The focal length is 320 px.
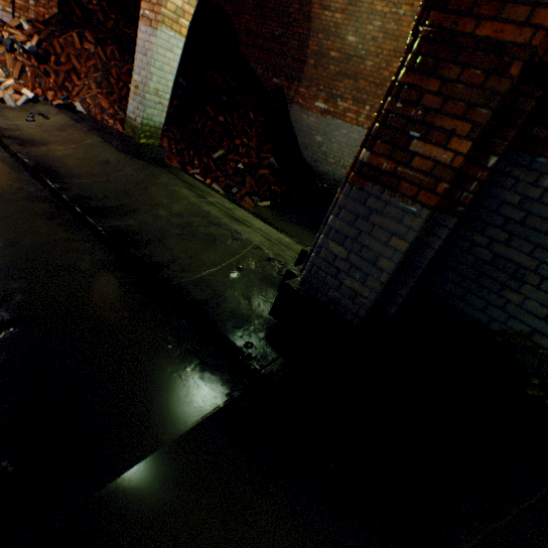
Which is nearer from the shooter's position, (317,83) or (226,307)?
(226,307)

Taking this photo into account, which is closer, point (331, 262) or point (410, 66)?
point (410, 66)

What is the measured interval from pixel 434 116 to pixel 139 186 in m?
3.79

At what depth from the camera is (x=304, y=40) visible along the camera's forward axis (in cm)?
821

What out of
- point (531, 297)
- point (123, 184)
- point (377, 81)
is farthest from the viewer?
point (377, 81)

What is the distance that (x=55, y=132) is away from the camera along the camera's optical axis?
17.9 ft

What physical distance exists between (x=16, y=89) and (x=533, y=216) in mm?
8657

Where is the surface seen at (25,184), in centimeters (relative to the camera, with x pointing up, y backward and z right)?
(113, -396, -318)

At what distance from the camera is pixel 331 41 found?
780 centimetres

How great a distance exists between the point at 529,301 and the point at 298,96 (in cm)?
806

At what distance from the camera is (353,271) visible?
2.75 meters

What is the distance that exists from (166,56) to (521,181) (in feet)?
16.0

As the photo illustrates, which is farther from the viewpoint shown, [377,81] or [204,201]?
[377,81]

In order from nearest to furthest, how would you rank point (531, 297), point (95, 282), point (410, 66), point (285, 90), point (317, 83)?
1. point (410, 66)
2. point (531, 297)
3. point (95, 282)
4. point (317, 83)
5. point (285, 90)

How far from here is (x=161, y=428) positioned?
1.93 meters

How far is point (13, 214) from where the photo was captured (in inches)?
130

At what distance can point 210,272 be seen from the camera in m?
3.46

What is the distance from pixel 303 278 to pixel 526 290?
1.74 m

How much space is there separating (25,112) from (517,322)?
8.17m

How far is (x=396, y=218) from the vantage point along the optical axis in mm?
2504

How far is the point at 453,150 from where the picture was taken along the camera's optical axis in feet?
7.36

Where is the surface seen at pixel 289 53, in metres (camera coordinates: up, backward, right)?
(5.80, -8.62, 0.38)

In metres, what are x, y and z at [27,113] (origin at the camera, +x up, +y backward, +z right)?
(3.03, -5.88, -4.68)
